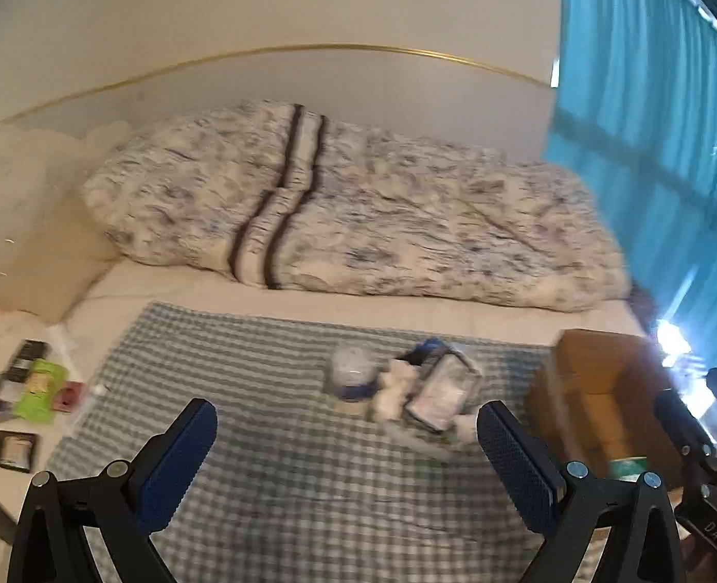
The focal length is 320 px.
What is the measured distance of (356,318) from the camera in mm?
613

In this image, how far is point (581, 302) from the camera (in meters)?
0.61

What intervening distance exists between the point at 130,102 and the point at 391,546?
6.387 ft

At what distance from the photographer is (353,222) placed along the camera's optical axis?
2.592 feet

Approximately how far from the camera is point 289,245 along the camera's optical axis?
0.69 m

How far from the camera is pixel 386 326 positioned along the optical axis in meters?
0.60

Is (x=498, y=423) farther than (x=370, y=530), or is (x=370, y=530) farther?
(x=370, y=530)

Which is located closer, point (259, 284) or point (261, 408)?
point (261, 408)

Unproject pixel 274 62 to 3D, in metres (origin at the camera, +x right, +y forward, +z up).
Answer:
(-0.334, 1.039, 0.967)

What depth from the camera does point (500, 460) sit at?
0.286ft

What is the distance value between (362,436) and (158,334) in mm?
424

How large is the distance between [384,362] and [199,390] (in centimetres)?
30.9

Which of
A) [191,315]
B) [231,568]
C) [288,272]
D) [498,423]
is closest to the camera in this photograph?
[498,423]

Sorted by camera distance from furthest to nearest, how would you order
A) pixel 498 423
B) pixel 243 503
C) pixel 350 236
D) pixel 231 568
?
1. pixel 350 236
2. pixel 243 503
3. pixel 231 568
4. pixel 498 423

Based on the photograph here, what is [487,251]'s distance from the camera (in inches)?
27.13

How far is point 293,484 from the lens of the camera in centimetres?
34.3

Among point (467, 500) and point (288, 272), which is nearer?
point (467, 500)

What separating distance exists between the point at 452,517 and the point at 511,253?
576 mm

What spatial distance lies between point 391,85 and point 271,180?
2.255ft

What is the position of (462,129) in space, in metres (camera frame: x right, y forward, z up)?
(0.435, 1.153, 0.682)

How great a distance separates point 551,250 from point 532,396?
1.379ft

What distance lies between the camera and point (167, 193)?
0.73 meters

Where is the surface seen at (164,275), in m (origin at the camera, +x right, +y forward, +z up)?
(-0.491, 0.697, 0.047)
